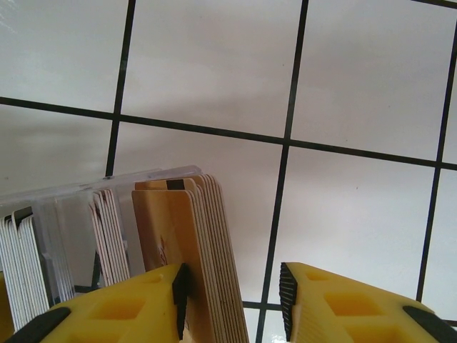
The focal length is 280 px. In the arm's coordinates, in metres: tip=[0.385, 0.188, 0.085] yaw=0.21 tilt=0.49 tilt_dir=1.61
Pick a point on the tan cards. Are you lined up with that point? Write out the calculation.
Tan cards: at (172, 229)
Where the gripper would land: (234, 278)
Gap right in the picture ~ -0.021 m
Gap up in the picture ~ 0.016 m
Picture right, in the arm's axes = (cos(yaw), sin(yaw)) = (cos(0.21), sin(0.21)) = (0.978, 0.208)
Picture up, in the arm's axes = (-sin(yaw), cos(yaw)) = (-0.208, 0.978)
Move = gap right * picture right + gap up * picture up = -0.021 * (0.978, 0.208) + 0.016 * (-0.208, 0.978) = (-0.024, 0.011) m
Goal = tip + move = (0.385, 0.188) + (-0.024, 0.011) = (0.361, 0.199) m
Distance to move = sqrt((-0.024)**2 + 0.011**2) = 0.026 m
Lined up (within 0.02 m)? 0.026 >= 0.02, so no
